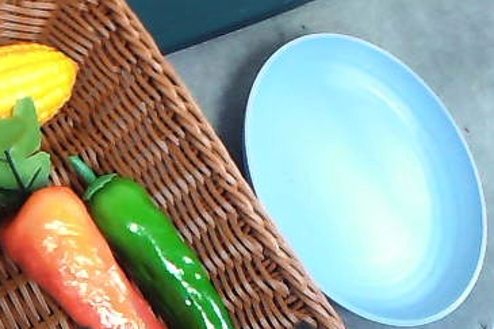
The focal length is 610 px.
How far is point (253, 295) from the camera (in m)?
0.309
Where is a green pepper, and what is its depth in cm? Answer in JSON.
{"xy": [165, 268], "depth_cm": 29.3}
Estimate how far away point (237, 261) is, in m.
0.308
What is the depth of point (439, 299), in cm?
40.6
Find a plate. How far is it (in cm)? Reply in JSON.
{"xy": [364, 176], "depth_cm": 43.1}
